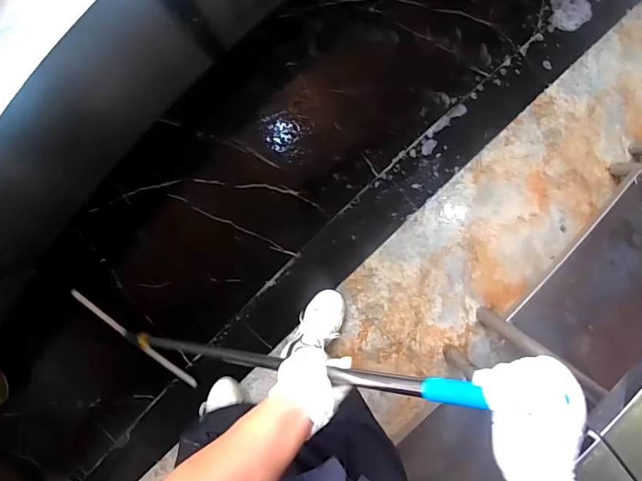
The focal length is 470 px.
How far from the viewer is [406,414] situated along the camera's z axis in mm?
1352

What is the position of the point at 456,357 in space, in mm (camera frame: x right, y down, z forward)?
(425, 365, 1411)

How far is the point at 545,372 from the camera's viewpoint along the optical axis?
365 mm

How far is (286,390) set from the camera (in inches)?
20.83

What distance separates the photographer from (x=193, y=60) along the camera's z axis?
989 mm

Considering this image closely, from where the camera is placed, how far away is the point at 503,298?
143.0cm

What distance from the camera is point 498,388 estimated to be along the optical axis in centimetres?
38.4

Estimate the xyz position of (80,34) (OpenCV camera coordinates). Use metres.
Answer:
(-0.317, -0.277, 0.523)

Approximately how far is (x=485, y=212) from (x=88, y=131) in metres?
1.088

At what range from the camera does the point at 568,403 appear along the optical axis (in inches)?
13.63

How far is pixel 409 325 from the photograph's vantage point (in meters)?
1.408

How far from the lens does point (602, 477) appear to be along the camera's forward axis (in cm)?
64.0

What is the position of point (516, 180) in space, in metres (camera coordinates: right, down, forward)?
(0.591, -0.192, 1.352)
